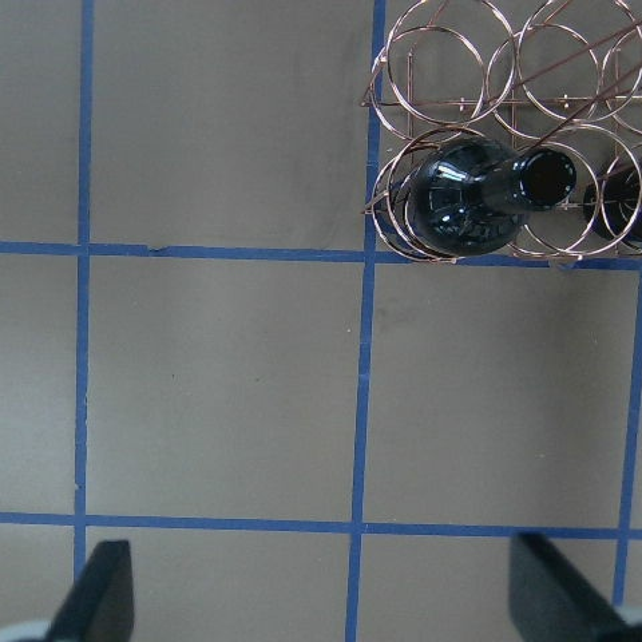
- How far forward, along the gripper's axis, is the wine bottle near column 480, row 197 from the tips of the jaws?
A) 12.3 cm
B) 18.5 cm
- B
- Looking at this frame, should the TCP go left to align with the wine bottle near column 480, row 197?
A) Yes
B) No
- B
